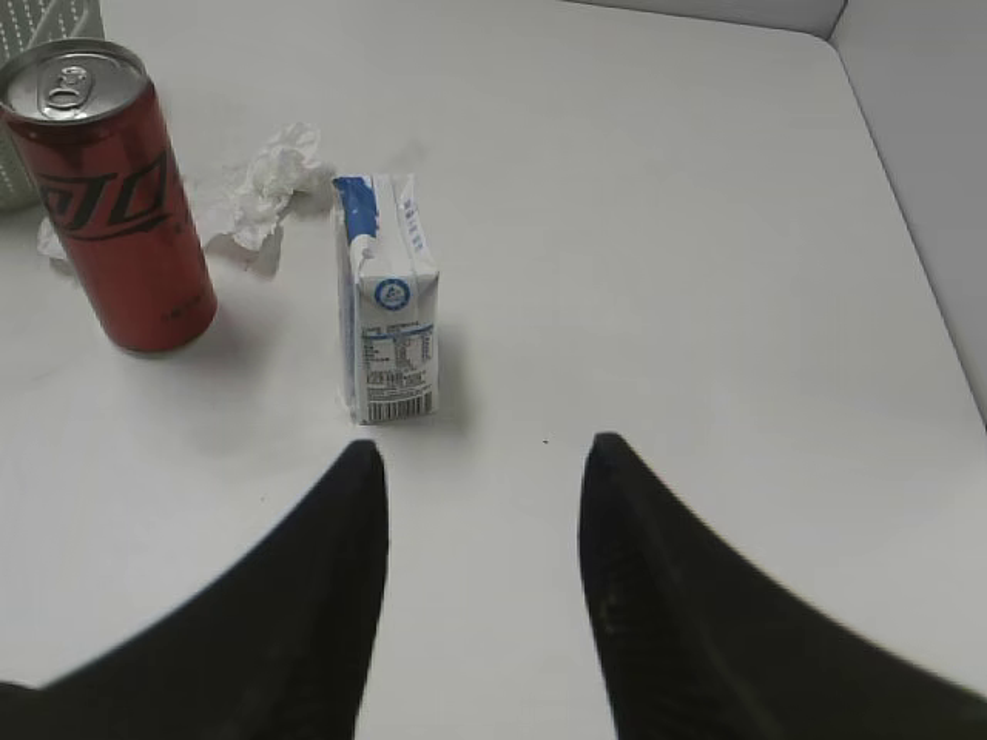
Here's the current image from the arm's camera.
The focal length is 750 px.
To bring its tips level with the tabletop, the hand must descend 20.6 centimeters.
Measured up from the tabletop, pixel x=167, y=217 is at 8.2 centimeters.
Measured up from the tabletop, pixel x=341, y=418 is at 0.0 centimeters.
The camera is 31.7 centimeters above the tabletop.
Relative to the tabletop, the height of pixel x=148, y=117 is 12.8 centimeters.
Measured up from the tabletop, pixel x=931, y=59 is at 6.5 centimeters.
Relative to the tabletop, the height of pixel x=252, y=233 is 1.8 centimeters.
